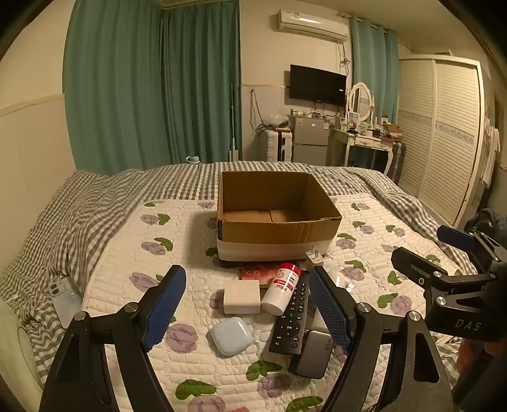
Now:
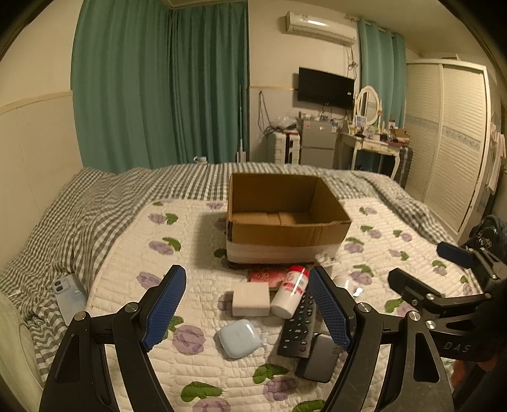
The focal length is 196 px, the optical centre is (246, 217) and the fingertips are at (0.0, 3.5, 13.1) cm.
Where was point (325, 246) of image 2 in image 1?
[316, 243]
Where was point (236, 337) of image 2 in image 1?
[229, 335]
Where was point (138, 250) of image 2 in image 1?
[131, 251]
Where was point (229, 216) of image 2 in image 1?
[219, 215]
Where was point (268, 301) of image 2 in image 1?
[259, 298]
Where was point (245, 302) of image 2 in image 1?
[236, 300]
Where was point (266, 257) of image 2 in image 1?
[256, 254]
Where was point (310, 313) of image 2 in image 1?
[302, 310]
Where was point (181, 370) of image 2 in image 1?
[175, 368]
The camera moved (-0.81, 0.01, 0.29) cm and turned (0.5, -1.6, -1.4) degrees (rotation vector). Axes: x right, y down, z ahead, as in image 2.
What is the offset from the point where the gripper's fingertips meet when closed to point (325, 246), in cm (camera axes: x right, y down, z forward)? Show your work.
Match in image 1: (316, 243)
Lens distortion: small
Corrected for the turn = (316, 243) rotated by (-0.5, 1.6, 1.4) degrees = (322, 247)
Disparity in x = 322 − 325 = -3 px, too small to triangulate
Depth by eye ≈ 33.5 cm
Right of the camera ≈ 14.5 cm
Down from the camera ≈ 5.4 cm
From the fingertips = (right, down, depth) − fingertips = (14.5, 5.4, 33.5) − (0.0, 3.5, 13.1) = (14.5, 1.9, 20.4) cm
Between the fingers? no
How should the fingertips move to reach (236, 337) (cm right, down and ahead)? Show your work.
Match in image 1: (229, 335)
Lens distortion: too large to triangulate
Depth by eye ≈ 22.3 cm
Right of the camera ≈ -1.2 cm
Down from the camera ≈ 15.9 cm
From the fingertips = (right, down, depth) − fingertips = (-1.2, 15.9, 22.3) − (0.0, 3.5, 13.1) = (-1.2, 12.4, 9.2) cm
Between the fingers? no
